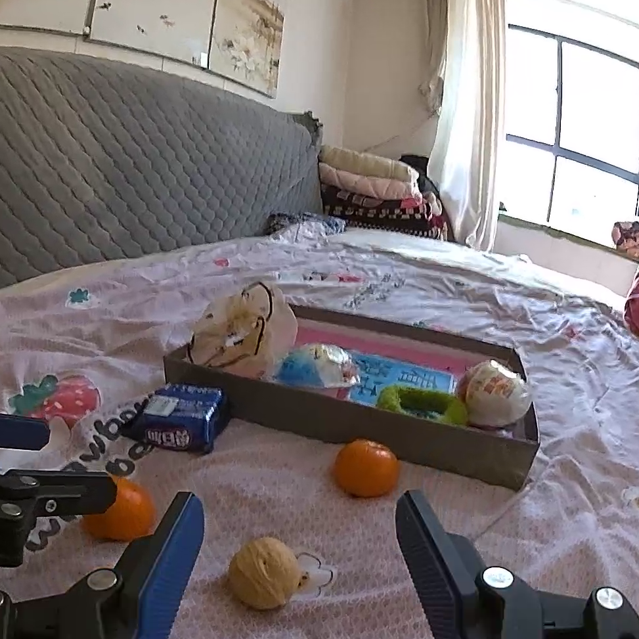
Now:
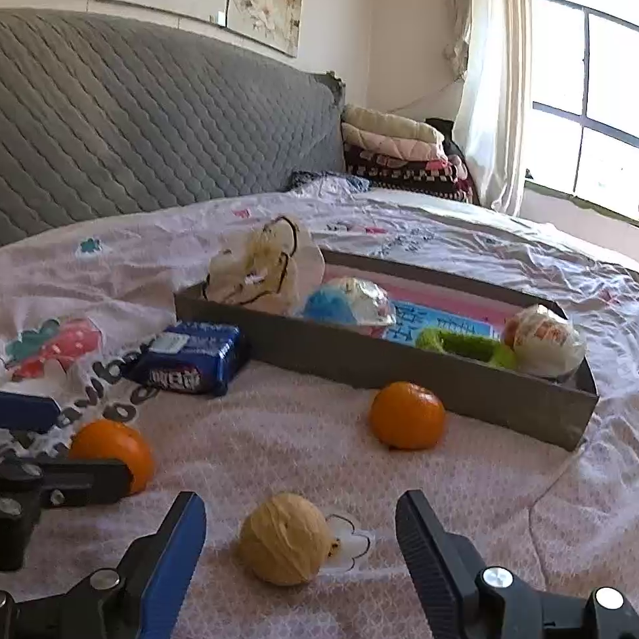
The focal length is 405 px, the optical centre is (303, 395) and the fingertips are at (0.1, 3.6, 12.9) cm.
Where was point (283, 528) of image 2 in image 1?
[262, 564]
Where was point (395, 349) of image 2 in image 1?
[358, 409]
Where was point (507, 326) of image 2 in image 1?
[460, 381]
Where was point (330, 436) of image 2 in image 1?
[301, 488]
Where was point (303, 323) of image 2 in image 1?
[277, 387]
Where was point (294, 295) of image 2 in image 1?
[270, 357]
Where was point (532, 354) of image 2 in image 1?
[482, 406]
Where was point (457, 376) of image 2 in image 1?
[412, 431]
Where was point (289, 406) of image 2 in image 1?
[266, 462]
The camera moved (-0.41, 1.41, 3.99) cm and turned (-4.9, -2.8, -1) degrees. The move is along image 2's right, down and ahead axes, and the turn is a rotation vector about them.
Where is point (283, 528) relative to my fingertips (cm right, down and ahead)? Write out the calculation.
In image 1: (262, 564)
Lens distortion: small
Without the rotation = (262, 564) rotated by (4.9, 2.8, 1) degrees = (280, 524)
Parallax in y = 524 - 528 = -4 px, too small to triangulate
Depth by eye ≈ 13.3 cm
Right of the camera = (x - centre x) * depth / focal length = (283 - 303) * 13.3 / 405 = -0.7 cm
Down from the camera = (y - centre y) * depth / focal length = (528 - 395) * 13.3 / 405 = 4.4 cm
Offset = (right, down, depth) - fingertips = (-0.7, 4.4, 13.3) - (0.1, 3.6, 12.9) = (-0.8, 0.8, 0.4) cm
Is that point where the fingertips would close? yes
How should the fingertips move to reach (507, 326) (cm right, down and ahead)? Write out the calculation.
In image 1: (460, 381)
Lens distortion: too large to triangulate
Depth by eye ≈ 26.1 cm
Right of the camera ≈ 14.7 cm
Down from the camera ≈ -4.9 cm
Offset = (right, down, depth) - fingertips = (14.7, -4.9, 26.1) - (0.1, 3.6, 12.9) = (14.6, -8.5, 13.2) cm
Is that point where the fingertips would close? no
